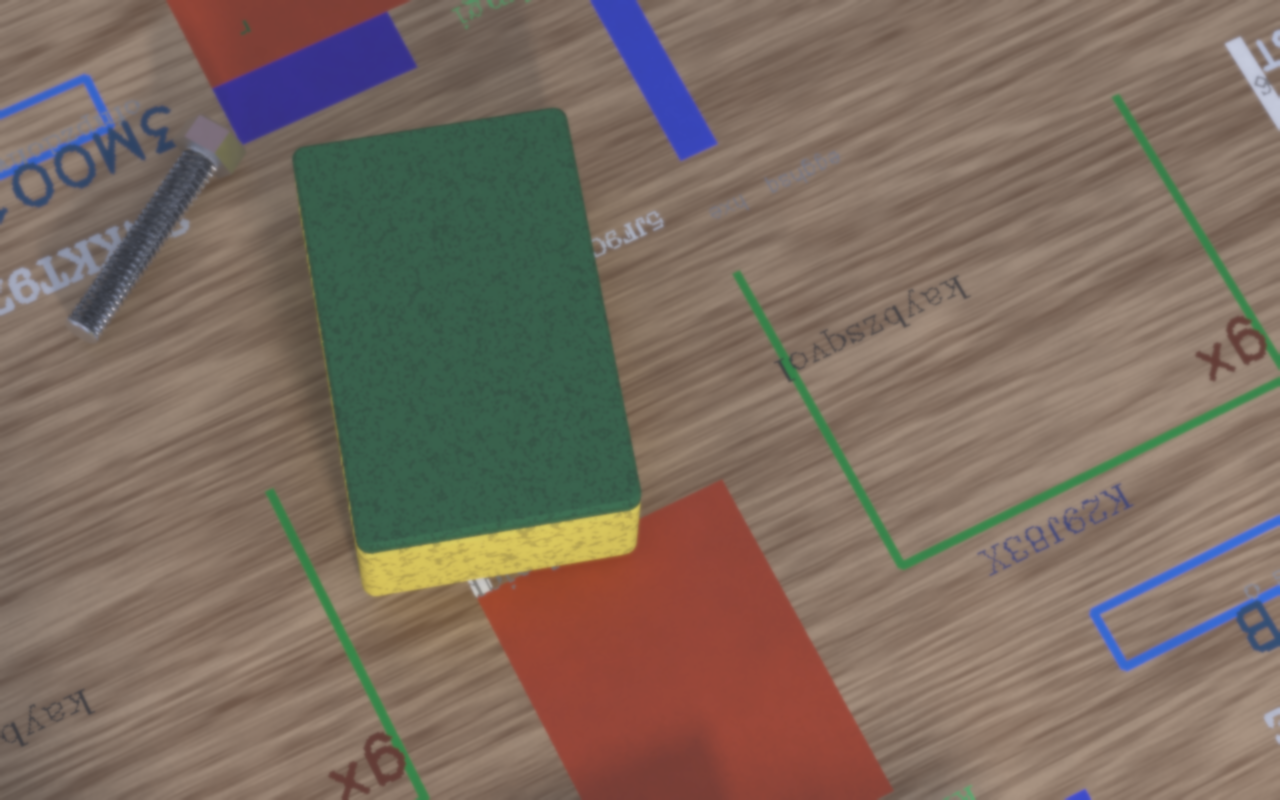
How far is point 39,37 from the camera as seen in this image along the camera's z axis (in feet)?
2.994

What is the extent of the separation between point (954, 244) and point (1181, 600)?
0.110 meters

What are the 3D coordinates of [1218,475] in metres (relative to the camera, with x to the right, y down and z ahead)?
(0.146, 0.019, 0.881)

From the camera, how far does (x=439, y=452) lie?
2.734ft

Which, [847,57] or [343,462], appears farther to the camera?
[847,57]

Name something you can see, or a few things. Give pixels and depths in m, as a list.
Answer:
- bolt (157, 221): 0.882 m

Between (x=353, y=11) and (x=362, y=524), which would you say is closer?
(x=362, y=524)

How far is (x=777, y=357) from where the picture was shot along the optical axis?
34.97 inches

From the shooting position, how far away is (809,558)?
87.0cm

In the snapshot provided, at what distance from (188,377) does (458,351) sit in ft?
0.263

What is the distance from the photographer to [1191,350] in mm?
893

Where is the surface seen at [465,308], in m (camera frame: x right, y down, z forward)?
(-0.042, -0.022, 0.846)

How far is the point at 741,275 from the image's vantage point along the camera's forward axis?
0.896 m

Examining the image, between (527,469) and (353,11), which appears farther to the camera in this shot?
(353,11)

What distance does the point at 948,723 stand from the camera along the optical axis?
856 mm

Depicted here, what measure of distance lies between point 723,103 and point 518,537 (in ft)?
0.468

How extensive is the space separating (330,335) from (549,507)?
69 mm

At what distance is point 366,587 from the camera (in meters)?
0.856
